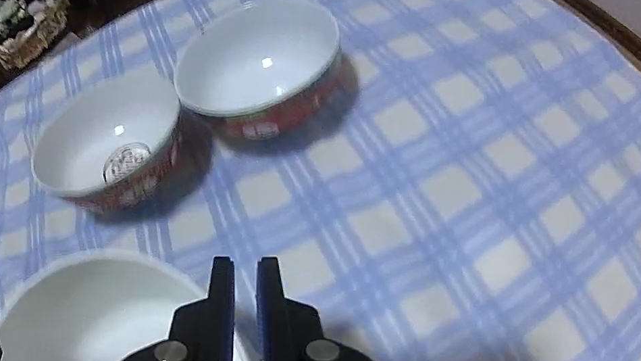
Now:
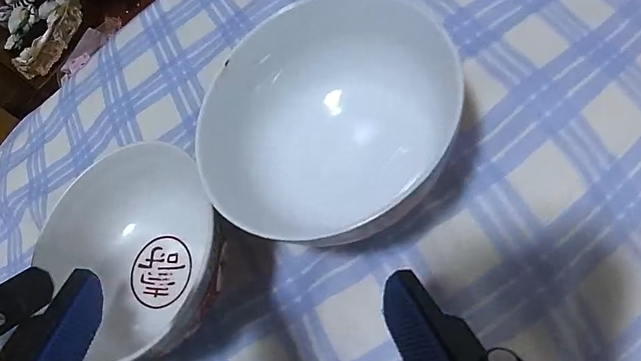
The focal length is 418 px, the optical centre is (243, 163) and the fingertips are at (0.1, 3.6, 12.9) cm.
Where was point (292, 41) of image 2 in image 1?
[249, 26]
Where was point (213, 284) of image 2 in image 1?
[168, 156]
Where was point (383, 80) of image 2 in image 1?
[299, 53]
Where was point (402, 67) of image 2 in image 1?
[312, 46]
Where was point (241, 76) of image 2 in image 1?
[210, 43]
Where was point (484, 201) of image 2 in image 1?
[354, 129]
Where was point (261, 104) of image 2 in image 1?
[220, 61]
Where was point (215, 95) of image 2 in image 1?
[192, 48]
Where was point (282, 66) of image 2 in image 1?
[239, 40]
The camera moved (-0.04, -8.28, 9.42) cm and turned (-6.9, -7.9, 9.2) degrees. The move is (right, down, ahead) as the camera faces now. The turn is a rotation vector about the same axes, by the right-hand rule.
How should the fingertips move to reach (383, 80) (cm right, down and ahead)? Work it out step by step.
In image 1: (299, 53)
Lens distortion: small
Without the rotation = (299, 53) rotated by (6.9, 7.9, -9.2) degrees = (339, -19)
Shift in y = -19 - 80 = -99 px
Pixels from centre = -19 - 163 = -182 px
Depth = (focal length * move down - pixels from centre * move ahead) / shift = (418 * (-8.28) - (-182) * 9.42) / (-99) = (-3461.04 - (-1714.44)) / (-99) = -1746.6 / (-99) = 17.6 cm
Right of the camera ~ 6.3 cm
Down from the camera ~ -3.7 cm
Offset = (right, down, depth) - fingertips = (6.3, -3.7, 17.6) - (0.1, 3.6, 12.9) = (6.2, -7.3, 4.7) cm
Between the fingers? no
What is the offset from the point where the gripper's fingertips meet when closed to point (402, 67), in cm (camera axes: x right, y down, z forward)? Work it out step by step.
In image 1: (312, 46)
Lens distortion: large, but it mostly cancels out here
Without the rotation = (312, 46) rotated by (6.9, 7.9, -9.2) degrees = (352, -30)
Shift in y = -30 - 67 = -97 px
Pixels from centre = -30 - 163 = -193 px
Depth = (focal length * move down - pixels from centre * move ahead) / shift = (418 * (-8.28) - (-193) * 9.42) / (-97) = (-3461.04 - (-1818.06)) / (-97) = -1642.98 / (-97) = 16.9 cm
Right of the camera ~ 7.0 cm
Down from the camera ~ -4.2 cm
Offset = (right, down, depth) - fingertips = (7.0, -4.2, 16.9) - (0.1, 3.6, 12.9) = (6.9, -7.8, 4.0) cm
Between the fingers? no
